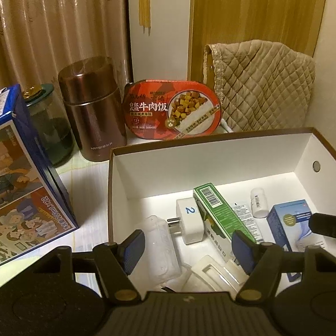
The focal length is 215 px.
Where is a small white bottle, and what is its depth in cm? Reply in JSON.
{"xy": [259, 200], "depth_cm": 33.0}
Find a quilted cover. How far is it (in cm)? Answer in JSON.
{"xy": [263, 86], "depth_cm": 52.0}
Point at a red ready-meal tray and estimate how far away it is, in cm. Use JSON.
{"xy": [171, 109], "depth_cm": 41.8}
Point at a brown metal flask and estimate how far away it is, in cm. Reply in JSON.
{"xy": [94, 109], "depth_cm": 33.8}
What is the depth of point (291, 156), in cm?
36.6
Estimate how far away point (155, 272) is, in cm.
26.8
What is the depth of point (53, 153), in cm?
37.5
